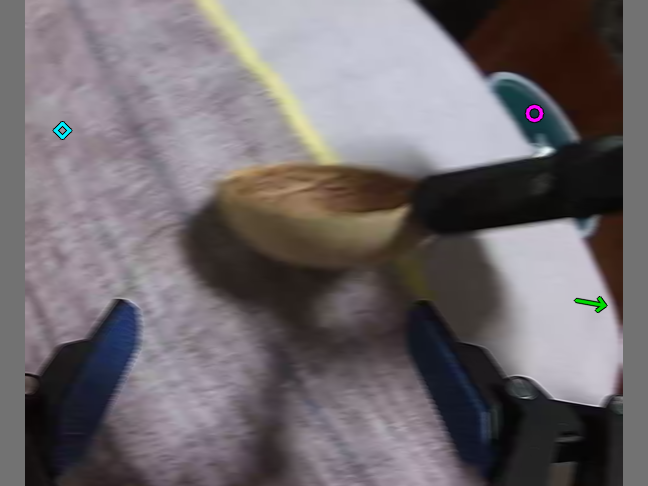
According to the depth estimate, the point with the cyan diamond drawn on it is 164 mm from the camera.
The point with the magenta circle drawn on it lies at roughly 504 mm from the camera.
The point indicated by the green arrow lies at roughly 302 mm from the camera.
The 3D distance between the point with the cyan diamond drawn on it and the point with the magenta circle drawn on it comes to 576 mm.
